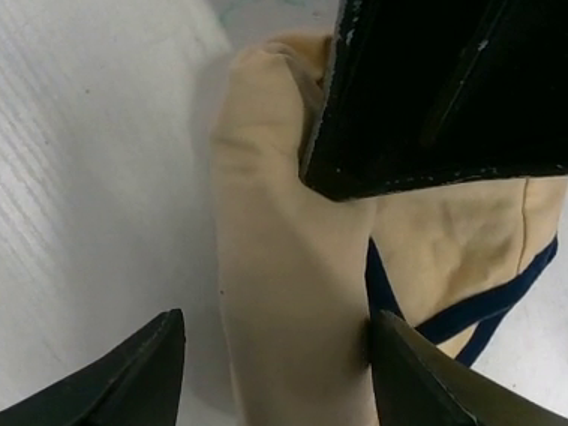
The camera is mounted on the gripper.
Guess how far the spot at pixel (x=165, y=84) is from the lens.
~15 cm
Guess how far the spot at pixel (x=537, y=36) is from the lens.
~9 cm
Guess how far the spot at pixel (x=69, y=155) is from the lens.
~15 cm
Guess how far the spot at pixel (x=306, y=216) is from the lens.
~14 cm
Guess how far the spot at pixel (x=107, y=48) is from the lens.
~15 cm
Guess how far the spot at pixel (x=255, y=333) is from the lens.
~14 cm
